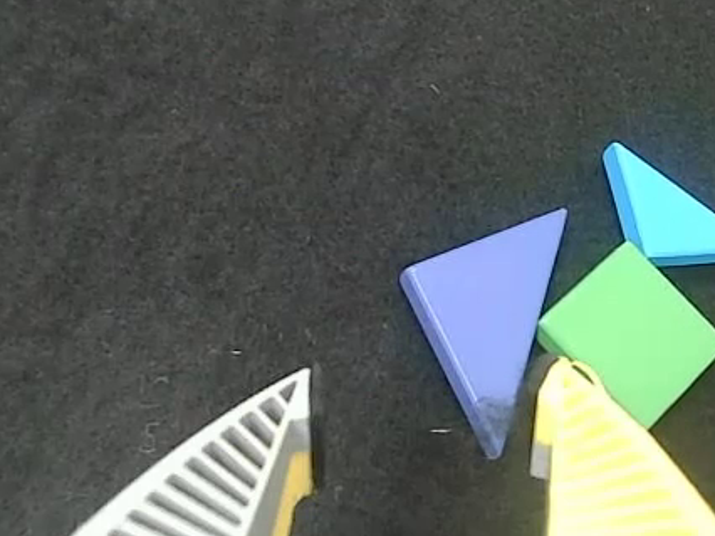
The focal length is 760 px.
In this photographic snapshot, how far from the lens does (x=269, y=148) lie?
0.643 feet

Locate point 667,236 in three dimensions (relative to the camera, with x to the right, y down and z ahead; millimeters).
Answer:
(79, -8, 195)

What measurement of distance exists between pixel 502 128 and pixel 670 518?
134 mm

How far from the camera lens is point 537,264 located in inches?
7.27

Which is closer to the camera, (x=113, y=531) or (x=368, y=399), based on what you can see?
(x=113, y=531)

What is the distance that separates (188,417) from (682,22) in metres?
0.185

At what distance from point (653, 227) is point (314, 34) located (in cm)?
10.4

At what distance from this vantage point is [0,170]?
0.182 m

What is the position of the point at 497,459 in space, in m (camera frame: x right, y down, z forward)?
(0.032, 0.044, 0.176)

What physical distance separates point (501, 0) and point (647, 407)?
0.123 meters

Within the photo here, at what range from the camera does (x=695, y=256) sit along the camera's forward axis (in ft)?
0.641

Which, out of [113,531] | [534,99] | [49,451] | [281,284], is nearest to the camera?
[113,531]

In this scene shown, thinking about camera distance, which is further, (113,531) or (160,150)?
(160,150)

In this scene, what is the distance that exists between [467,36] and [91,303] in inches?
4.97

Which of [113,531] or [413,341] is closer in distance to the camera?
[113,531]

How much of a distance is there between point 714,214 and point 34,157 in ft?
0.582

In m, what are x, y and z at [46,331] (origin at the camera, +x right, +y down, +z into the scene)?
(-0.069, 0.014, 0.170)

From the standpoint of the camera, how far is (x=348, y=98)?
20.5 centimetres

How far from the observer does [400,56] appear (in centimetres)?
21.3

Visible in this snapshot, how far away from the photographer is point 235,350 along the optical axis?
0.576 feet

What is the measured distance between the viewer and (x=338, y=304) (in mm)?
184

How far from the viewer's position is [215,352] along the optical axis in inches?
6.88

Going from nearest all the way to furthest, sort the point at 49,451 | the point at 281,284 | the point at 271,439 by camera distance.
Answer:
the point at 271,439
the point at 49,451
the point at 281,284
